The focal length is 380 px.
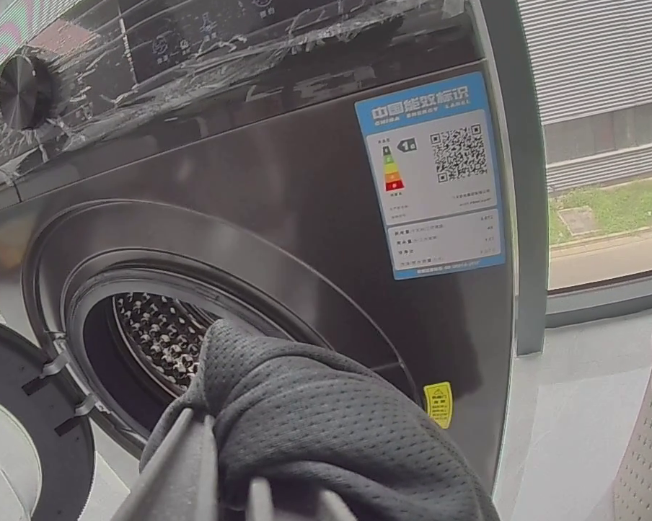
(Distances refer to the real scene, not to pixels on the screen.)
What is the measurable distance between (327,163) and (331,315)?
0.369ft

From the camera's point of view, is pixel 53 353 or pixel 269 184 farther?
pixel 53 353

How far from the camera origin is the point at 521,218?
0.74 m

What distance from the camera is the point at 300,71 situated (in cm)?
18.1

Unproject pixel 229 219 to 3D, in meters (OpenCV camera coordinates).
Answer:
(-0.062, -0.027, 0.240)

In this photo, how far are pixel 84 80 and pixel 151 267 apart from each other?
0.528 feet

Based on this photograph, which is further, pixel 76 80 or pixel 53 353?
pixel 53 353

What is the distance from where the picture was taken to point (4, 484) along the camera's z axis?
0.932ft

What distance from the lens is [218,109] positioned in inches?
7.72

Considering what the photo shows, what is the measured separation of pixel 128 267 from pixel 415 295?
233mm

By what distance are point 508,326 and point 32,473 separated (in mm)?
549

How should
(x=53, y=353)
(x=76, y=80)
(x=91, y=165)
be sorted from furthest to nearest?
(x=53, y=353)
(x=91, y=165)
(x=76, y=80)

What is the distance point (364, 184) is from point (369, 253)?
4.5 cm

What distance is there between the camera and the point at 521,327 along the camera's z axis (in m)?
0.87

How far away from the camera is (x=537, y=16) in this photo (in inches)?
25.91

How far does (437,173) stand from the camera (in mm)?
202

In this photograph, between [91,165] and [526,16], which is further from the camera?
[526,16]

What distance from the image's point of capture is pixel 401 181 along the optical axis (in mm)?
207

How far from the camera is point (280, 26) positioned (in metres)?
0.16

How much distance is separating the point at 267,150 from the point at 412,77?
89mm

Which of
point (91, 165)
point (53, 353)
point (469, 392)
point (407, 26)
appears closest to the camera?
point (407, 26)

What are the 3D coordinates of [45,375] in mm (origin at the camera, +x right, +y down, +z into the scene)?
(-337, 160, 377)

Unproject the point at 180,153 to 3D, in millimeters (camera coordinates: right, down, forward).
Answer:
(-90, -67, 216)
